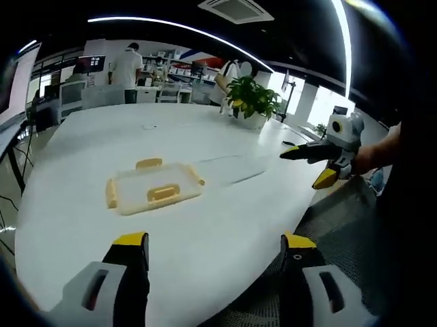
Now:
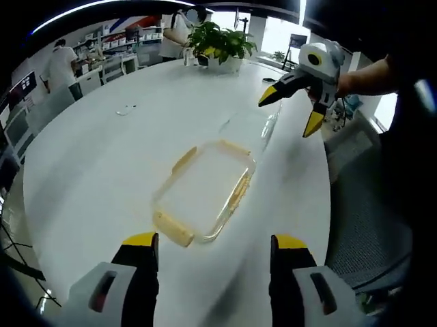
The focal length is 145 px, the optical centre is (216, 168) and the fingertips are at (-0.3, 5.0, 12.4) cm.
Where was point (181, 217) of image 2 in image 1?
[121, 194]
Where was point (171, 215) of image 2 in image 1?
[117, 189]
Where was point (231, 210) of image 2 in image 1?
[152, 207]
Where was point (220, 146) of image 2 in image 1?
[186, 170]
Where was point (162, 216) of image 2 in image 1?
[111, 185]
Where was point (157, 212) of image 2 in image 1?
[110, 179]
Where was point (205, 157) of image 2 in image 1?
[168, 171]
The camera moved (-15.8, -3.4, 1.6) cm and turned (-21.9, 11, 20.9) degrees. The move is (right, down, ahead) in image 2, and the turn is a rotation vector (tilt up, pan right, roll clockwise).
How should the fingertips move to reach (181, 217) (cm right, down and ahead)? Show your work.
Same point in image 1: (121, 194)
Lens distortion: too large to triangulate
Depth by eye ≈ 19.1 cm
Right of the camera ≈ -4.9 cm
Down from the camera ≈ 6.8 cm
Offset = (right, down, depth) - fingertips = (-4.9, 6.8, 19.1) - (-0.3, 5.0, 12.4) = (-4.6, 1.8, 6.7) cm
Between the fingers? no
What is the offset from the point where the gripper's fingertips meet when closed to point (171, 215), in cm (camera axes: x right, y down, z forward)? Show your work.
Same point in image 1: (117, 189)
Lens distortion: too large to triangulate
Depth by eye ≈ 19.1 cm
Right of the camera ≈ -6.4 cm
Down from the camera ≈ 6.6 cm
Offset = (right, down, depth) - fingertips = (-6.4, 6.6, 19.1) - (-0.3, 5.0, 12.4) = (-6.1, 1.6, 6.7) cm
Between the fingers? no
